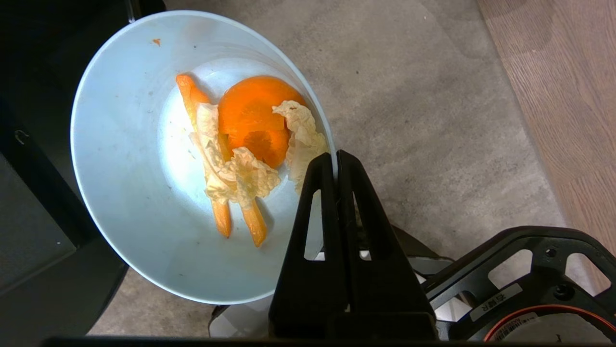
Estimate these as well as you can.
- Can you tell me which is farther away, the surface at 563,311 or the surface at 383,136?
= surface at 383,136
- Between the surface at 427,132 and the surface at 23,138, what's the distance (cm)? Leave out the unit.
= 69.1
- The surface at 499,207 and the surface at 23,138: which one is nearer to the camera?
= surface at 23,138
- Work out how far the surface at 448,106 is from the camera's viewpoint. (in cm) Leave out the unit.
= 69.0
- What's the camera depth reading for the surface at 427,132 (cm)? Leave out the unit.
= 70.9
- Tell me the distance from the viewpoint to the surface at 389,166. (in cm) Leave out the unit.
= 73.9
- Let me check the distance from the surface at 563,311 to the surface at 389,166. (in cm) Leave out the unit.
= 54.7
